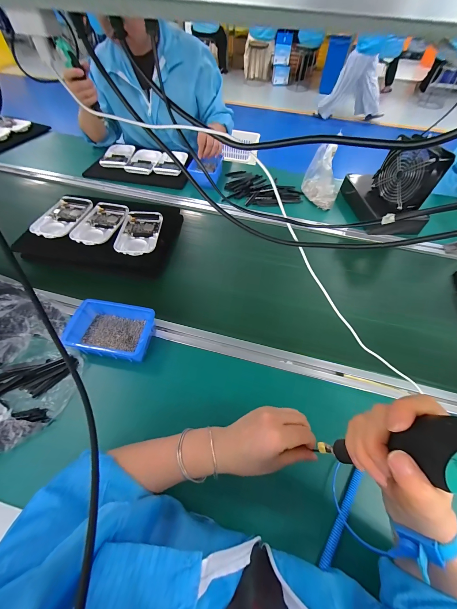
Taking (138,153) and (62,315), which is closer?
(62,315)

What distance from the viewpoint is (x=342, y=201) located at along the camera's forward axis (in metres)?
0.792

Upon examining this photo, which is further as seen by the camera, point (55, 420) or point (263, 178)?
point (263, 178)

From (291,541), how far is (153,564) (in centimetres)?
25.1

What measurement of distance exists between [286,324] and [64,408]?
575 millimetres

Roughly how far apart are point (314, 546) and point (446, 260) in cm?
79.0

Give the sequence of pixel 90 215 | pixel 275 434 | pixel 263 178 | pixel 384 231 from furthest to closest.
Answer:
pixel 263 178, pixel 384 231, pixel 90 215, pixel 275 434

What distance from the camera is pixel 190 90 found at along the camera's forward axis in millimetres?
830

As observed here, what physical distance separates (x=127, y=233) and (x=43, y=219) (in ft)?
0.713

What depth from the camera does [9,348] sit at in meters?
0.431

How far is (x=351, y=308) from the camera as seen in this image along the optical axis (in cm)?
74.0

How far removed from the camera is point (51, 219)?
2.021 feet

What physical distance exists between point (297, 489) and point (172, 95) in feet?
3.781

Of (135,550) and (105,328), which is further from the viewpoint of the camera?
(105,328)

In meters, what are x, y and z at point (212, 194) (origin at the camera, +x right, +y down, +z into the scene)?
(-0.052, -0.357, 0.780)

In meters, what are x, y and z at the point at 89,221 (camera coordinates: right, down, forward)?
(-0.358, -0.213, 0.619)

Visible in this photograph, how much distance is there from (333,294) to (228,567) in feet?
2.171

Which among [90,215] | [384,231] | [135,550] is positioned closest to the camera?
[135,550]

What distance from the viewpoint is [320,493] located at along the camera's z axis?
357 millimetres

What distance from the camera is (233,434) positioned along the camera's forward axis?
0.975 ft

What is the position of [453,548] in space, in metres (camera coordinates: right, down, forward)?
(0.200, 0.217, 0.215)

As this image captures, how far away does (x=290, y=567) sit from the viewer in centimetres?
23.8

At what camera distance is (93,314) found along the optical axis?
48.6cm
